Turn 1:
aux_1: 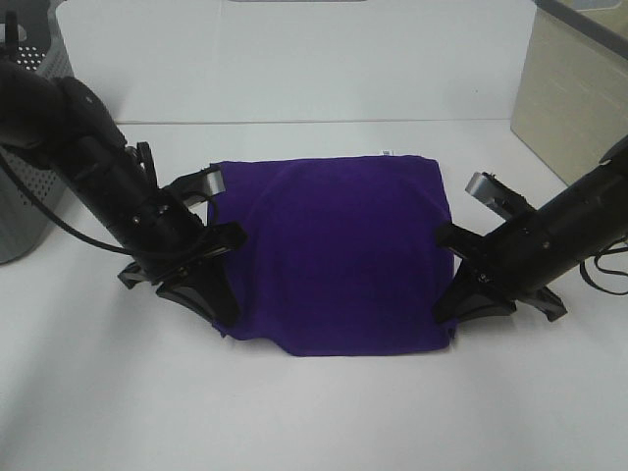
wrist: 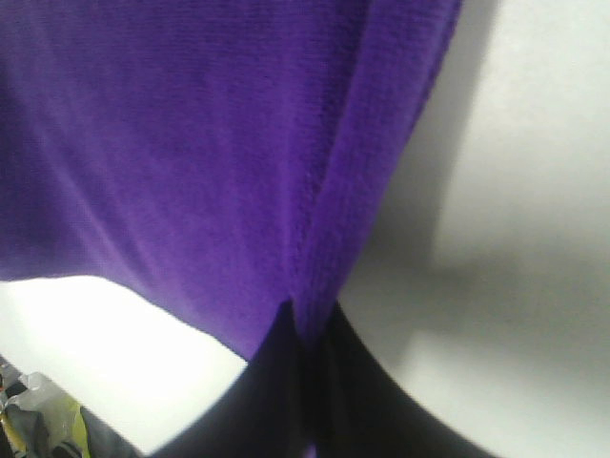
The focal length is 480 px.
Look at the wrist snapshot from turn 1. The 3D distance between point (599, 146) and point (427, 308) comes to 42 millimetres.
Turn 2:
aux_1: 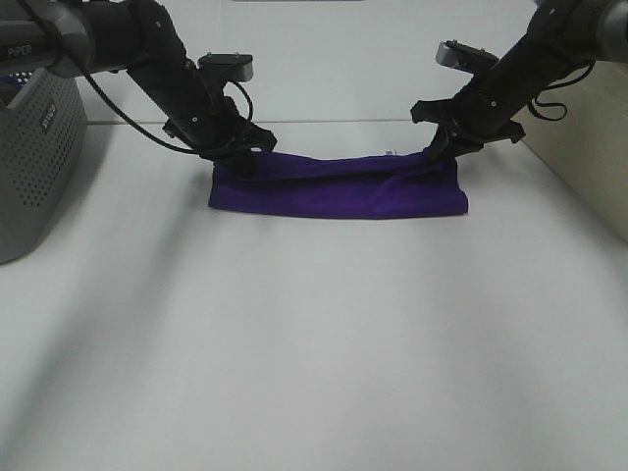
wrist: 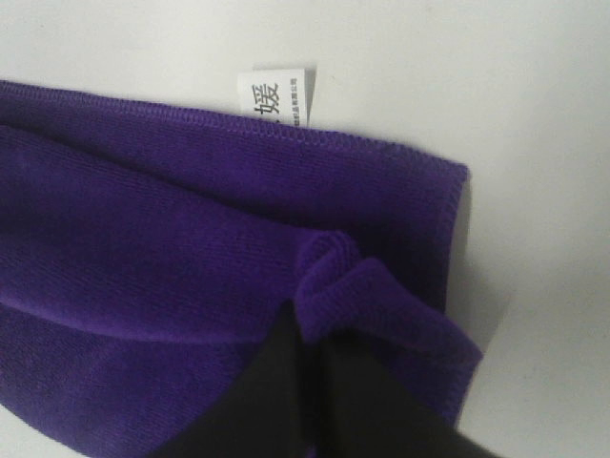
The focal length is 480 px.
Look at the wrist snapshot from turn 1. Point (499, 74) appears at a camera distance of 74 millimetres.
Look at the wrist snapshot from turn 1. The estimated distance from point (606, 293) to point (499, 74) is 38 millimetres.
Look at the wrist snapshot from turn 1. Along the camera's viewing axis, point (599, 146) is 70 millimetres out.
